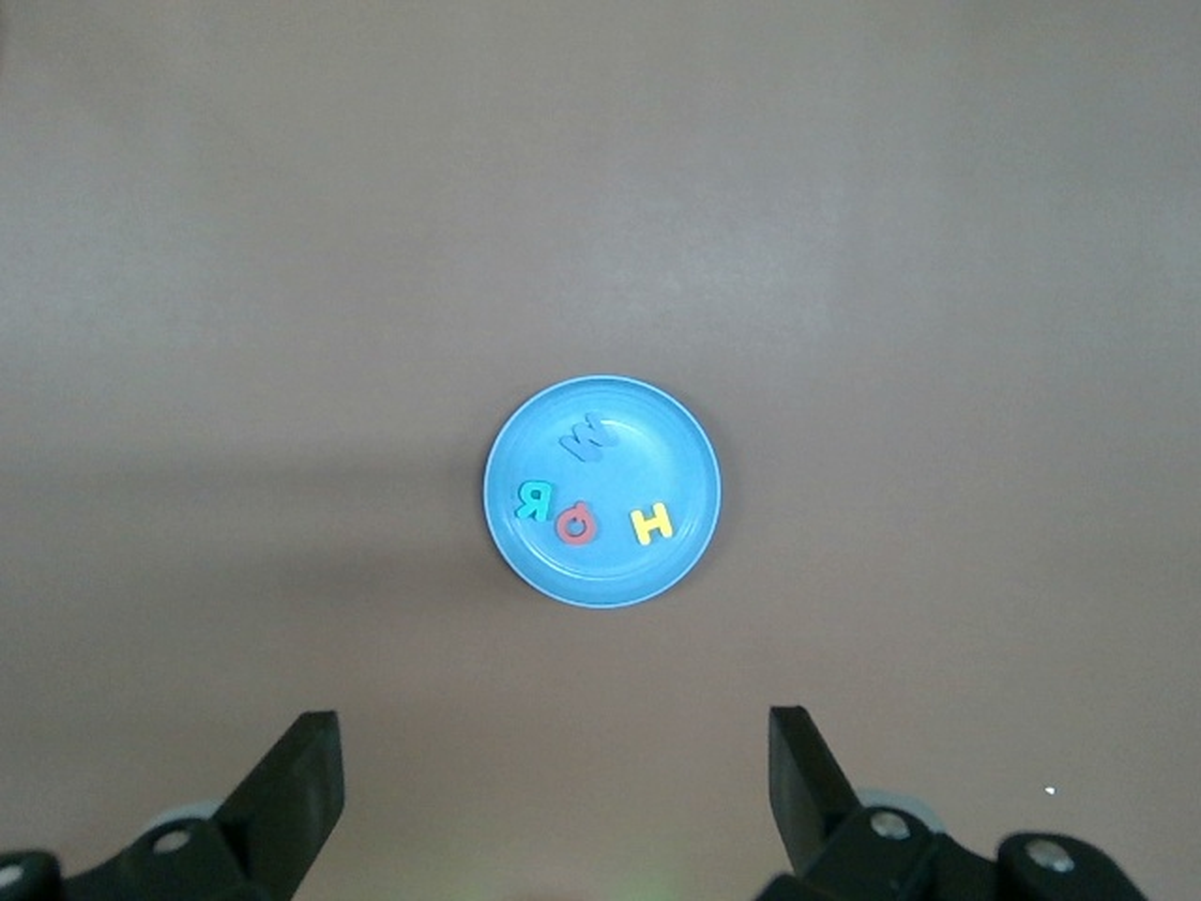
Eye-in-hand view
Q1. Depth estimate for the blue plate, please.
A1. 62.5 centimetres

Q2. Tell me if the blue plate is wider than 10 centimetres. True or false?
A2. True

